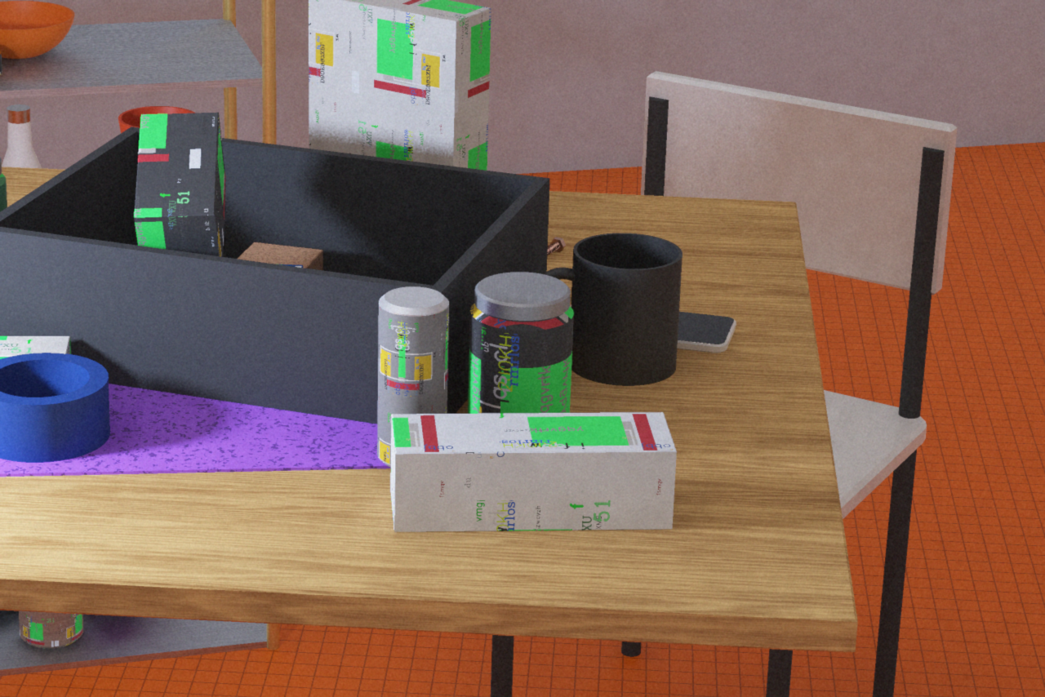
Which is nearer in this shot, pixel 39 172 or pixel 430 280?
pixel 430 280

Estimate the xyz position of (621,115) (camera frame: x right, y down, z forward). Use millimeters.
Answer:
(218, -513, 5703)

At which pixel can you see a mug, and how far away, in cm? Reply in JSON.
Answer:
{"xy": [624, 308], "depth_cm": 213.2}

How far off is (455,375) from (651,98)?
1.371 metres

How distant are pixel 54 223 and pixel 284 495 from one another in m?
0.420

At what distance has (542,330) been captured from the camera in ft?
6.561

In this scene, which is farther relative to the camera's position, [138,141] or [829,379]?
[829,379]

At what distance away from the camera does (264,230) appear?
7.747 ft

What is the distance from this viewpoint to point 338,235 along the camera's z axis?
2341 mm

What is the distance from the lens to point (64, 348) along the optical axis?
2.085m

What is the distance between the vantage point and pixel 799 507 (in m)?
1.951

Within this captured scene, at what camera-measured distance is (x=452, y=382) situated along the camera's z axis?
2.068m

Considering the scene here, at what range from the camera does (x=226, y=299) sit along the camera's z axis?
206.4cm

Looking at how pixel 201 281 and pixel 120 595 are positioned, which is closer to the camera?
pixel 120 595

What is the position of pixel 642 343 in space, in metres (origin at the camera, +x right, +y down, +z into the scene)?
(0.100, -0.004, 2.146)

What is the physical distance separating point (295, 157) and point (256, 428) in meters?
0.362

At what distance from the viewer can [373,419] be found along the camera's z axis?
2.063 metres

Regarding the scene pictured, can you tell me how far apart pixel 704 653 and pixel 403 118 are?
4.676 feet

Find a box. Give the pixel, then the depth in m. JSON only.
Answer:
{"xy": [400, 80], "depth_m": 2.471}
